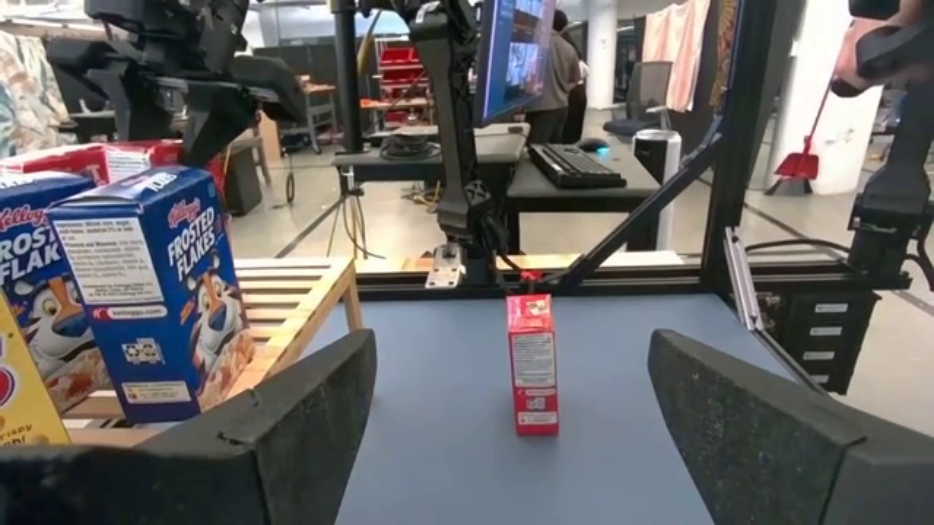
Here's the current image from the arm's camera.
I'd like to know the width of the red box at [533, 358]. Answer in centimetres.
Something like 3.9cm.
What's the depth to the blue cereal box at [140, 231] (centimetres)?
Estimated at 20.6cm.
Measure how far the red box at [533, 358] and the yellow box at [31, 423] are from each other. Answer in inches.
Roughly 12.9in.
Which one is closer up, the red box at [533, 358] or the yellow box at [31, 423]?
Going with the yellow box.
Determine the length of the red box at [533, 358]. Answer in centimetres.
It comes to about 13.2cm.
